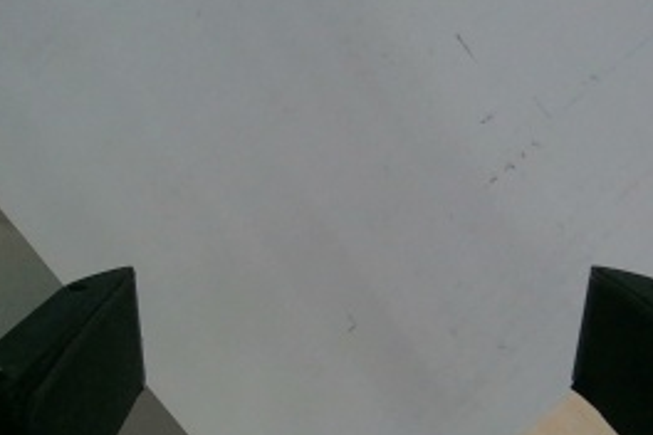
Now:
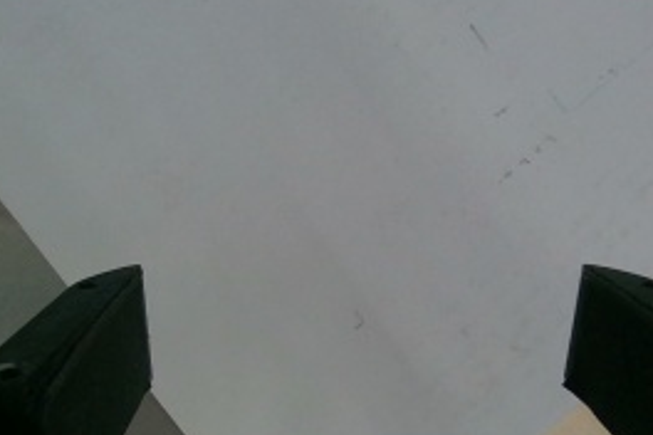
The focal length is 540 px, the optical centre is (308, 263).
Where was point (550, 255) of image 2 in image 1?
[535, 257]
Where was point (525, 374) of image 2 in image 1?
[512, 371]
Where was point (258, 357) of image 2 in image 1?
[256, 359]
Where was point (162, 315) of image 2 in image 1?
[163, 321]
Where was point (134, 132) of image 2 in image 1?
[132, 145]
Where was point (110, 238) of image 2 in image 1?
[111, 248]
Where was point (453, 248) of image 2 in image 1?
[442, 251]
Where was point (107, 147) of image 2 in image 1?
[106, 160]
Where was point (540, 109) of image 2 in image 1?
[525, 115]
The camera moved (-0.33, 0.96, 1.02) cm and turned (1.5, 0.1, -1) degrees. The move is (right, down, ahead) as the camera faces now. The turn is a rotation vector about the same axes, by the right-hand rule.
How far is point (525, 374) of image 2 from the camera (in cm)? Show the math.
Match in image 1: (512, 371)
Lens distortion: small
Without the rotation = (512, 371) rotated by (-1.5, -0.1, 1) degrees = (510, 389)
Disparity in x = 510 - 525 = -15 px
Pixels from centre = 510 - 308 = 202 px
Depth = (focal length · move right - pixels from centre · move ahead) / disparity = (540 · (-0.33) - 202 · 1.02) / (-15) = (-178.2 - 206.04) / (-15) = -384.24 / (-15) = 25.6 cm
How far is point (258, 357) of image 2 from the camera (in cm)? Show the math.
Match in image 1: (256, 359)
Lens distortion: small
Without the rotation = (256, 359) rotated by (-1.5, -0.1, 1) degrees = (253, 373)
Disparity in y = 373 - 357 = 16 px
Pixels from centre = 373 - 263 = 110 px
Depth = (focal length · move down - pixels from centre · move ahead) / disparity = (540 · 0.96 - 110 · 1.02) / 16 = (518.4 - 112.2) / 16 = 406.2 / 16 = 25.4 cm
